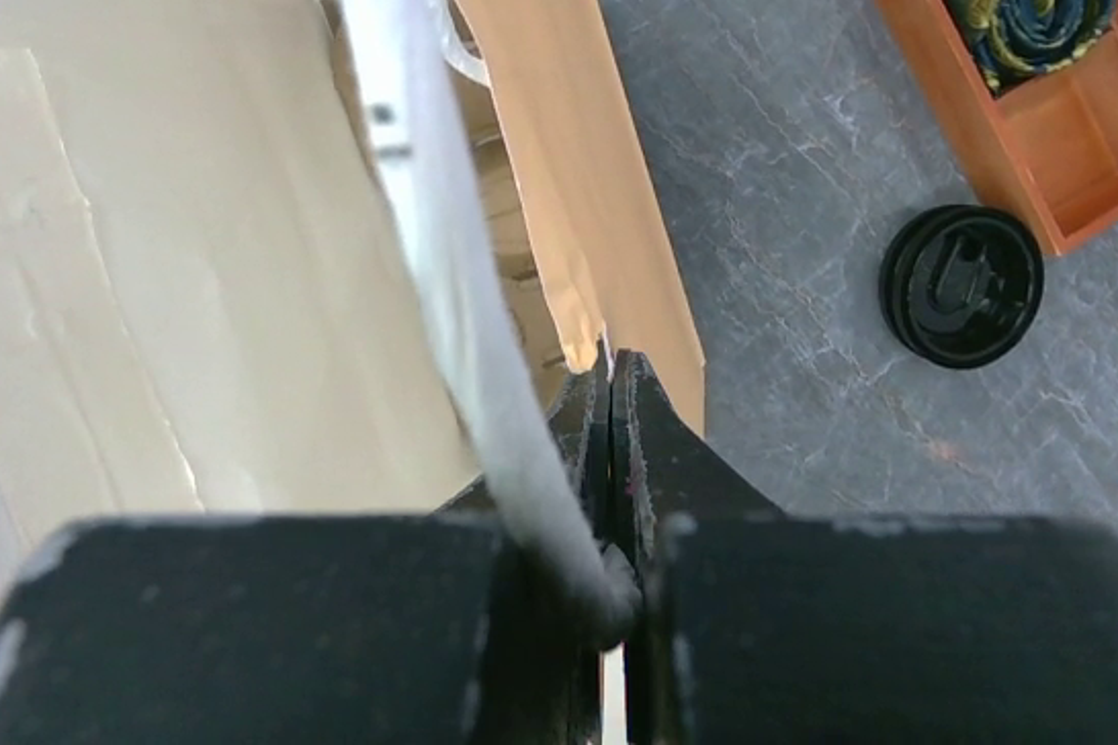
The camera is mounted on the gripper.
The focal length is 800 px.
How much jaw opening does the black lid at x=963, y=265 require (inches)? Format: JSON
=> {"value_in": 3.6}
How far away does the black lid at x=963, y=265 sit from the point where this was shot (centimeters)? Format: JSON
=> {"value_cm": 44.4}
